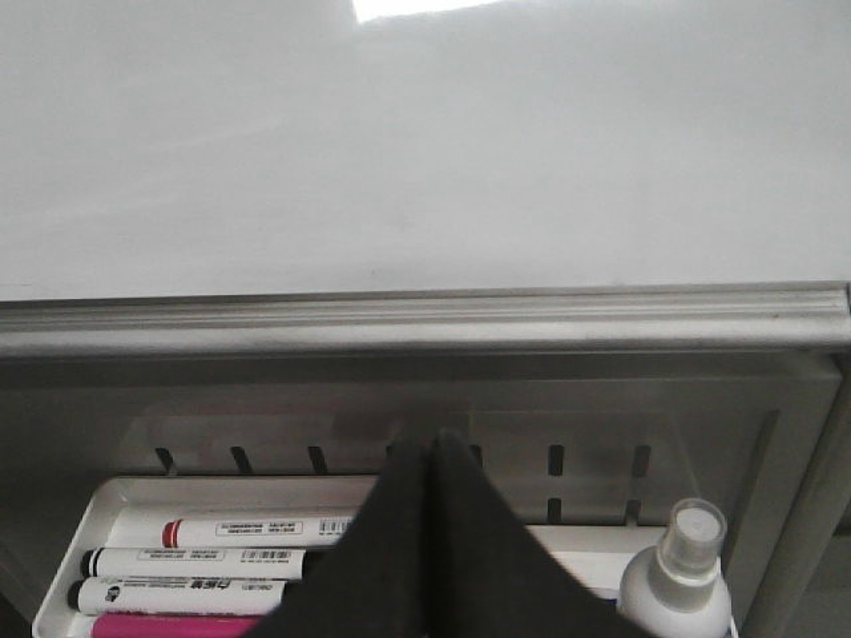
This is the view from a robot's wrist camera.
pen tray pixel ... x=79, y=545
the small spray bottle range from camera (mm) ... 257
